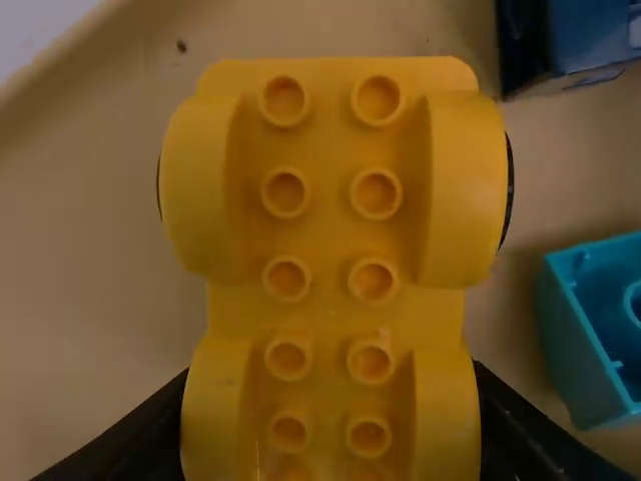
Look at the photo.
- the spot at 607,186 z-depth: 88 mm
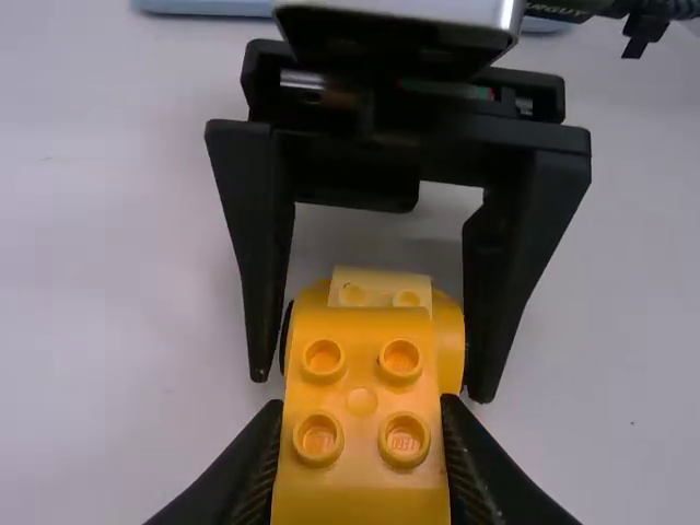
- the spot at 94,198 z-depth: 210 mm
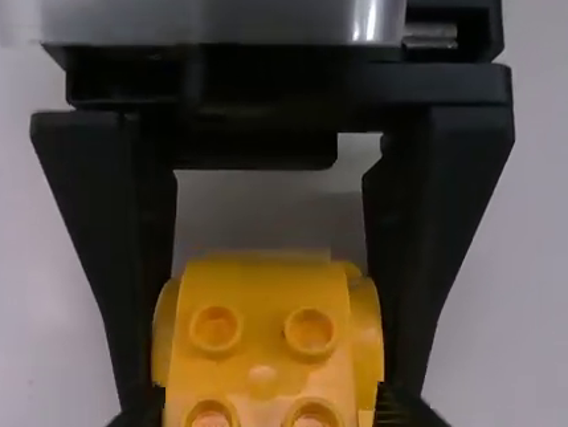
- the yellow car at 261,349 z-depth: 89 mm
